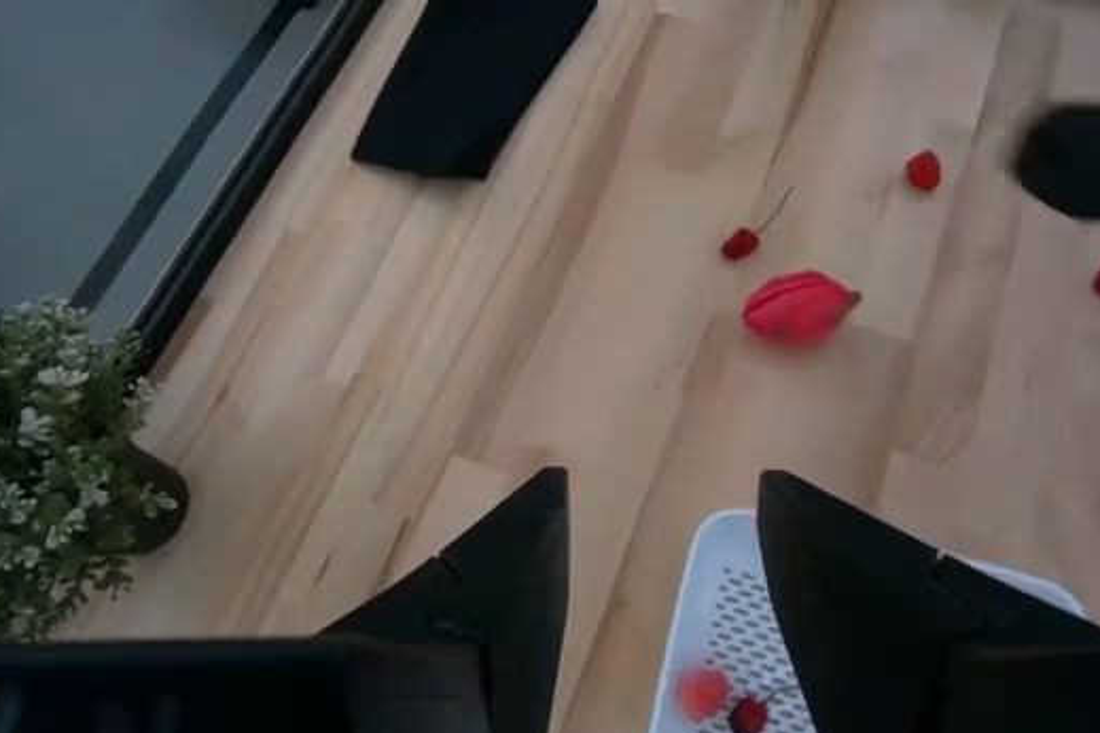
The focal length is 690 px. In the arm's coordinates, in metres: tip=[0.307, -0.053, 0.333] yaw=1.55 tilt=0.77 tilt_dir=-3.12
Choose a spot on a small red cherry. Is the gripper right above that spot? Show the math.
Small red cherry: pixel (704, 685)
Where the gripper would land: (645, 647)
Gap right in the picture ≈ 0.034 m
Gap up in the picture ≈ -0.021 m
Picture right, in the arm's axes = (cos(yaw), sin(yaw)) = (cos(1.55), sin(1.55)) = (0.021, 1.000)
Picture up, in the arm's axes = (-sin(yaw), cos(yaw)) = (-1.000, 0.021)
Move = gap right × picture right + gap up × picture up = 0.034 × (0.021, 1.000) + (-0.021) × (-1.000, 0.021) = (0.022, 0.034) m
New position = tip + move = (0.307, -0.053) + (0.022, 0.034) = (0.329, -0.019) m
Length of the move = √(0.022² + 0.034²) = 0.040 m
Lined up (within 0.02 m)? 0.040 ≥ 0.02, so no
